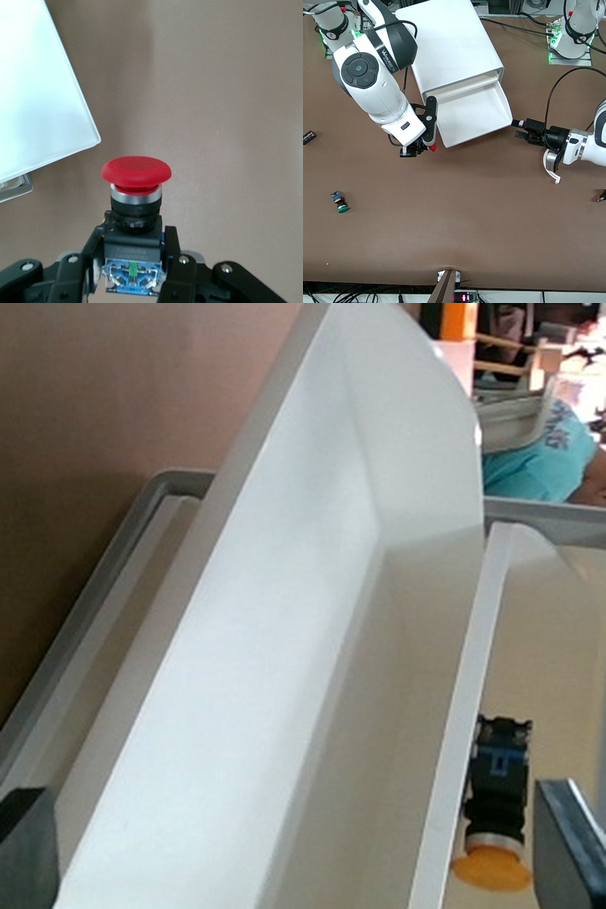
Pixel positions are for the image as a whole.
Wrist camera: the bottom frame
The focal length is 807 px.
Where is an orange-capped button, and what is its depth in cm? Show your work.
Position in the image: (498, 810)
Edges: (490, 718), (490, 891)
Size in pixels = 891 - 718 = 173 px
Physical size ≈ 8.0 cm
Depth = focal length · physical size / size in pixels = 807 · 8.0 / 173 = 37.3 cm
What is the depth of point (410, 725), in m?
0.51
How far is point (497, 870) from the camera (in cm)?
37.7
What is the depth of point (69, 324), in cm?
40.1
